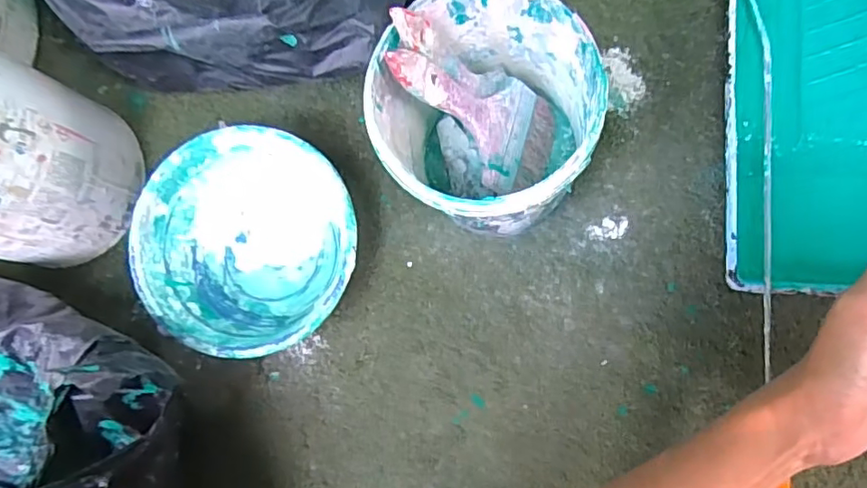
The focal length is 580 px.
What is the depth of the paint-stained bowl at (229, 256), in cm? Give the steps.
Endpoints: (242, 124), (242, 358)
Real span ~ 21.8 cm
Span in pixels = 358 - 124 = 234 px
Depth = focal length * real span / span in pixels = 580 * 21.8 / 234 = 54.0 cm
